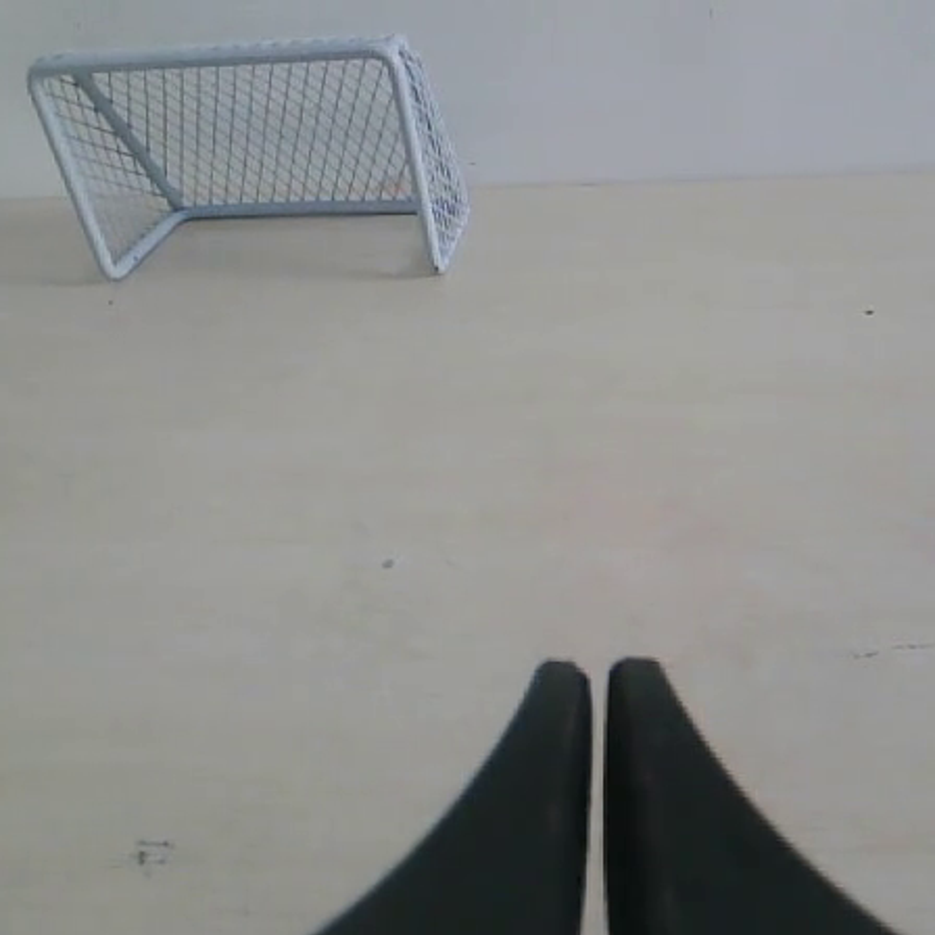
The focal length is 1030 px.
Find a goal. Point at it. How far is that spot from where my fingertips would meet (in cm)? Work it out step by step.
Where the fingertips would meet: at (602, 732), depth: about 12.0 cm
Goal: at (165, 136), depth: about 66.8 cm
Forward = object depth - fingertip depth = 66.8 - 12.0 = 54.8 cm
Right of the fingertips: about -28.3 cm
Down from the fingertips: about -24.0 cm
Total distance = sqrt(forward^2 + right^2 + down^2) = sqrt(54.8^2 + (-28.3)^2 + (-24.0)^2) = 66.2 cm
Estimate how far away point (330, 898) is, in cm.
28.9
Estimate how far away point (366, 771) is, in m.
0.322
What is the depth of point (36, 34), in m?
0.671
